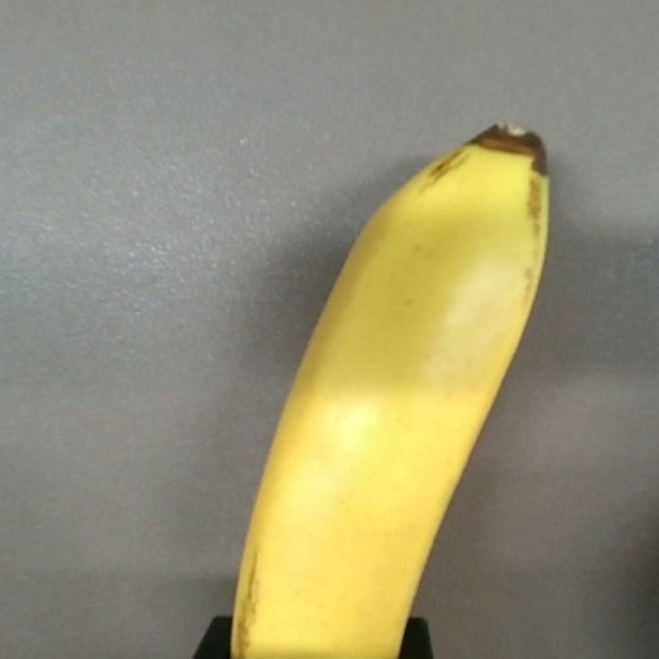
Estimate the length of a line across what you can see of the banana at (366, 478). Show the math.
Real span ~ 3.4 cm
Endpoints: (272, 450), (447, 502)
Span in the image = sqrt((447 - 272)**2 + (502 - 450)**2) = 183 px
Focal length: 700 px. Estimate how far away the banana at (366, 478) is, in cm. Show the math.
Distance = focal length * real span / span in the image = 700 * 3.4 / 183 = 13.0 cm
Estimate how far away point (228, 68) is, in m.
0.149
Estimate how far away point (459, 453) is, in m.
0.129
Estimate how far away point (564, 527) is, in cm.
16.8
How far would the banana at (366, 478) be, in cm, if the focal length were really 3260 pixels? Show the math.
Distance = focal length * real span / span in the image = 3260 * 3.4 / 183 = 60.6 cm
